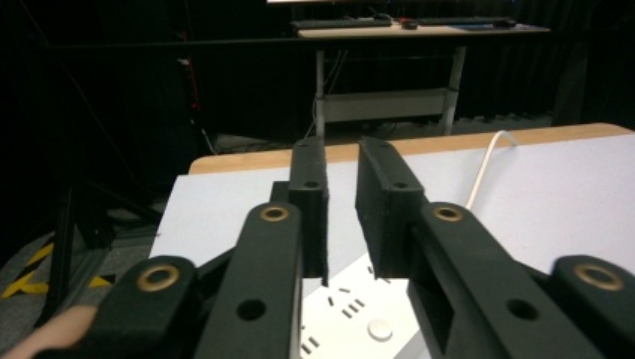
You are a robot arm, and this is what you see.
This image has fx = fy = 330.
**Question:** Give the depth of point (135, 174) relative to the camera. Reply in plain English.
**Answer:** The range from the camera to point (135, 174) is 1507 millimeters.

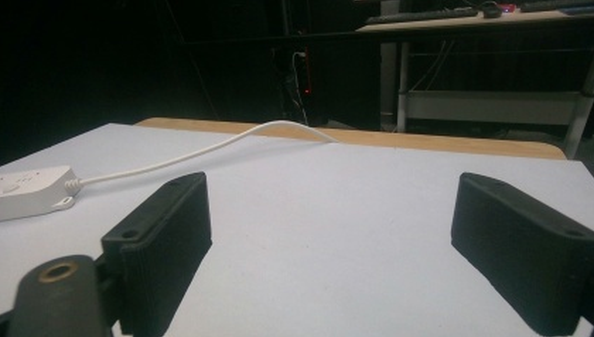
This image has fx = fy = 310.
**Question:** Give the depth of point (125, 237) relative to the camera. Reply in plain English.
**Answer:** The range from the camera to point (125, 237) is 65 millimeters.

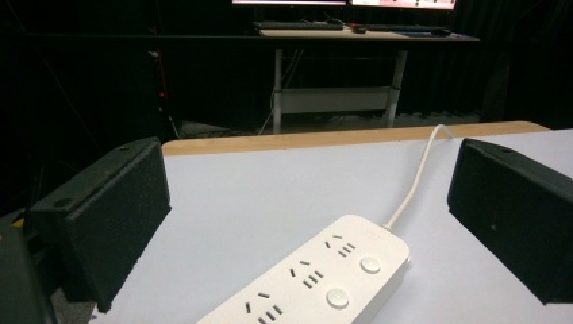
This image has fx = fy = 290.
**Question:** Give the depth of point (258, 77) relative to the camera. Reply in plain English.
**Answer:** The range from the camera to point (258, 77) is 2097 millimeters.

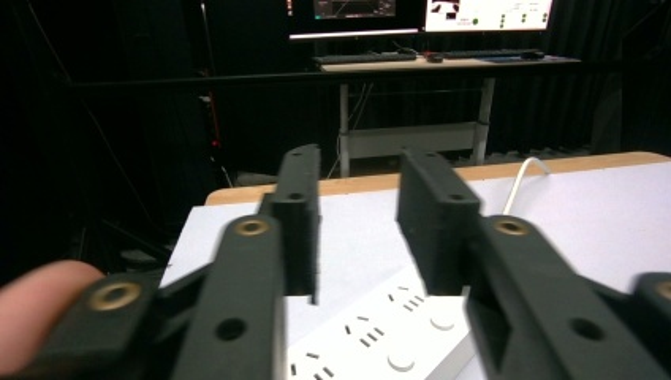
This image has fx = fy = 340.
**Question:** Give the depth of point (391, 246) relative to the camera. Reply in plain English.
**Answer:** The range from the camera to point (391, 246) is 359 millimeters.

